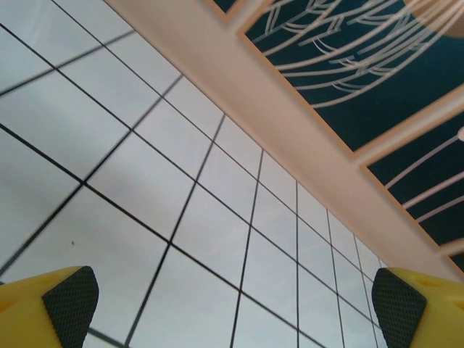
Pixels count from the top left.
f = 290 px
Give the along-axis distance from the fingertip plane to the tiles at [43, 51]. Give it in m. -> 0.266 metres.
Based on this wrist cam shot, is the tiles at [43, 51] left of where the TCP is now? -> Yep.
